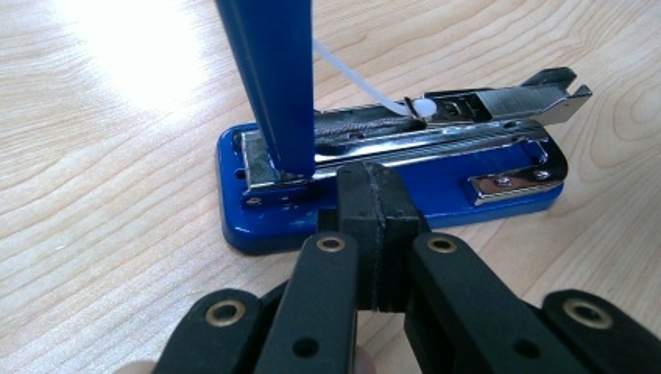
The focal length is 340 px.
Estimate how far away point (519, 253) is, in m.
0.12
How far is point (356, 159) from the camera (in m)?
0.10
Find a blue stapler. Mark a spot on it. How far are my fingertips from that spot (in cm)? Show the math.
Where the fingertips would meet: pixel (360, 193), depth ~ 11.2 cm
Blue stapler: pixel (476, 158), depth ~ 12.9 cm
Ahead = object depth - fingertip depth = 12.9 - 11.2 = 1.7 cm
Right of the fingertips ~ 4.6 cm
Down from the fingertips ~ -1.3 cm
Total distance = sqrt(ahead**2 + right**2 + down**2) = sqrt(1.7**2 + 4.6**2 + (-1.3)**2) = 5.1 cm
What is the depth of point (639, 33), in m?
0.23
